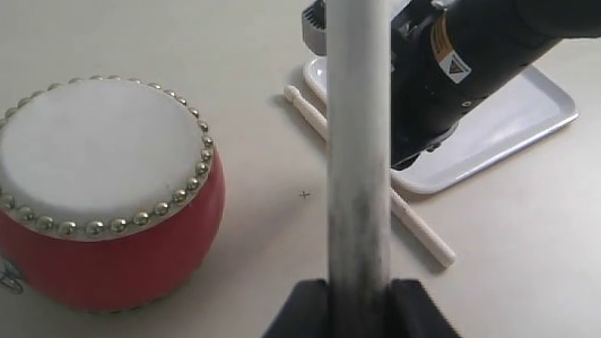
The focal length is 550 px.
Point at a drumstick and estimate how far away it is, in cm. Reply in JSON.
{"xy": [403, 211], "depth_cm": 46.3}
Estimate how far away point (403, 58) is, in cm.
34.2
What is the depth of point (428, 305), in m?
0.102
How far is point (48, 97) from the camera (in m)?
0.334
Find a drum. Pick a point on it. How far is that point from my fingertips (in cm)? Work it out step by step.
Where the fingertips would meet: at (360, 320), depth ≈ 12.0 cm
Drum: at (110, 178), depth ≈ 30.6 cm
Ahead = object depth − fingertip depth = 30.6 − 12.0 = 18.6 cm
Right of the fingertips ≈ -13.4 cm
Down from the fingertips ≈ -2.8 cm
Distance = √(ahead² + right² + down²) = √(18.6² + (-13.4)² + (-2.8)²) = 23.1 cm
